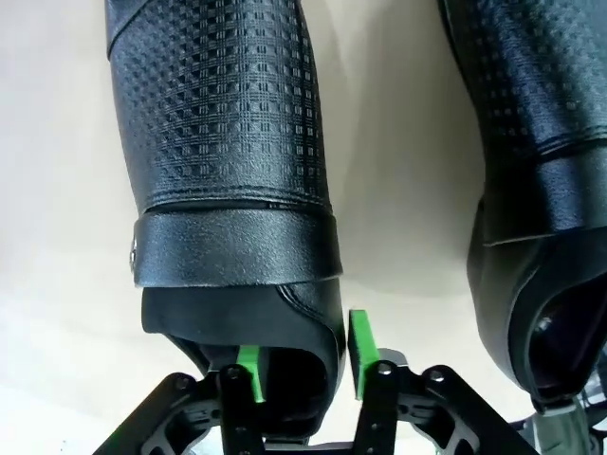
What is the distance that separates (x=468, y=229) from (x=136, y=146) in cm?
17.3

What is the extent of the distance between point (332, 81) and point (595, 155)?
11.0 cm

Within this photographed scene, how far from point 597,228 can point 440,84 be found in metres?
0.10

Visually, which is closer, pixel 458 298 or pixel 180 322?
pixel 180 322

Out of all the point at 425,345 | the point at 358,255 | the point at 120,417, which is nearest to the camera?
the point at 358,255

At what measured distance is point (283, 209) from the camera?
0.338 ft

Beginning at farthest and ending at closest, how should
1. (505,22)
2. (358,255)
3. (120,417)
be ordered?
(120,417) → (358,255) → (505,22)

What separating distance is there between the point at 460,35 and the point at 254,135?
0.280ft

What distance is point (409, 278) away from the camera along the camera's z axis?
0.21m

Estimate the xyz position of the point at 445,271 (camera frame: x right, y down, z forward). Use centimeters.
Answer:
(9.0, 2.4, 20.3)

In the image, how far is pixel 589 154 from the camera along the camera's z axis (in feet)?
0.24

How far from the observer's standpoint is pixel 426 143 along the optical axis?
155mm

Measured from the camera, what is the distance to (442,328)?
23.8 centimetres

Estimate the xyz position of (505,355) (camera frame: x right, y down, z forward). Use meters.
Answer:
(0.087, 0.052, 0.123)

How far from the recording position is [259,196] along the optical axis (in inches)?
3.98

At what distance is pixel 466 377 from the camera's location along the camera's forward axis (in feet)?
0.93

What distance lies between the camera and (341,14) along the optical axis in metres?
0.12

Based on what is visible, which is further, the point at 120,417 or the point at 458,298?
the point at 120,417

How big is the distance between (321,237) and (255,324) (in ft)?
0.12

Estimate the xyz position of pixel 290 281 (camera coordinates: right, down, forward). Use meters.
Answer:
(-0.004, 0.014, 0.104)

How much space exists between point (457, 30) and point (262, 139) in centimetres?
8.5

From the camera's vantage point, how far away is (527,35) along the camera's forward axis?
78mm

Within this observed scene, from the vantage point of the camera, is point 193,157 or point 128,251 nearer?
point 193,157
